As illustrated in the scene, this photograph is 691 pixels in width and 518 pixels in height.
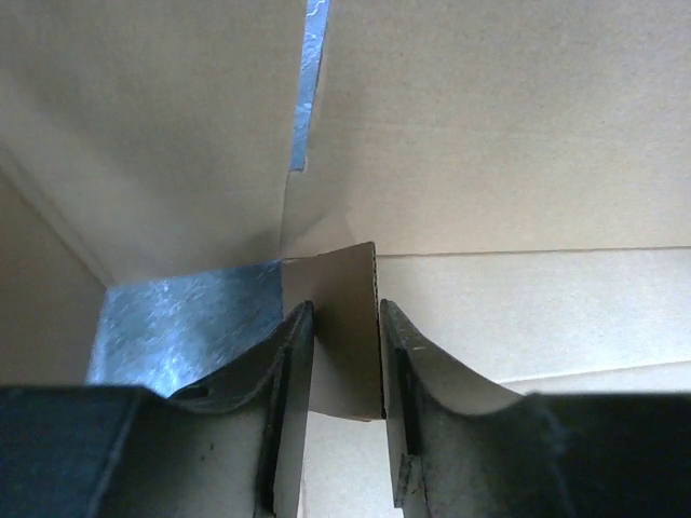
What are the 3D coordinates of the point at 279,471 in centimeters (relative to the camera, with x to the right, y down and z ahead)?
(-1.4, 4.0, 7.9)

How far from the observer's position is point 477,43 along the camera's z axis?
95 millimetres

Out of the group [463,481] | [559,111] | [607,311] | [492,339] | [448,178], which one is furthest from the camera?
[607,311]

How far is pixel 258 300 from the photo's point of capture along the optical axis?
16.9cm

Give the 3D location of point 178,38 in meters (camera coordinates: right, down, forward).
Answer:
(-0.035, -0.044, 0.084)

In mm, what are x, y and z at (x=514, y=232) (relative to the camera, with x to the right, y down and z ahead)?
(71, -12, 185)

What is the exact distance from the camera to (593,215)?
182 mm

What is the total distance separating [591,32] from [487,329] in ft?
0.422

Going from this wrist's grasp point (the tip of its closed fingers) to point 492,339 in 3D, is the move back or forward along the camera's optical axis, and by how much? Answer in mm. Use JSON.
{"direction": "forward", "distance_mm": 45}

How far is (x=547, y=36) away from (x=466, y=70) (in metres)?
0.019

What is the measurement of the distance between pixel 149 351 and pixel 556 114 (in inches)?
6.18

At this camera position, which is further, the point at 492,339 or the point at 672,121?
the point at 492,339

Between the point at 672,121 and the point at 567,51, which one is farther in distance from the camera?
the point at 672,121

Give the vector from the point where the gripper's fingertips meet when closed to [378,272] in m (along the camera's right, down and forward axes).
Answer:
(0.013, -0.013, 0.034)

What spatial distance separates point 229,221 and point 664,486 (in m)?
0.131

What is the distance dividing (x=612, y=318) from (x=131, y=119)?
227 millimetres

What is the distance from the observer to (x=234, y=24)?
8.3 centimetres

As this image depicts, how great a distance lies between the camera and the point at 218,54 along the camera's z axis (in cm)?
8.8

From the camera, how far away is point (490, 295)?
7.77 inches

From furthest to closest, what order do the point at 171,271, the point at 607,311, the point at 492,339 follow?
the point at 607,311 → the point at 492,339 → the point at 171,271

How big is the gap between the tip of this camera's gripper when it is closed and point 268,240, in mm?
39

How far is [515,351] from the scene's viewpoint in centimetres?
19.6

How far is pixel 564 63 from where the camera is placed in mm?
104

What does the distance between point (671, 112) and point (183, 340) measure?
0.180 meters

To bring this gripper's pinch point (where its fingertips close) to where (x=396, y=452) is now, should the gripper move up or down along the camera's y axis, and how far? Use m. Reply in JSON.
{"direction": "down", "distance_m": 0.028}

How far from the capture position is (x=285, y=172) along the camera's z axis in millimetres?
124

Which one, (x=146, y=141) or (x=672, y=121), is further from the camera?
(x=672, y=121)
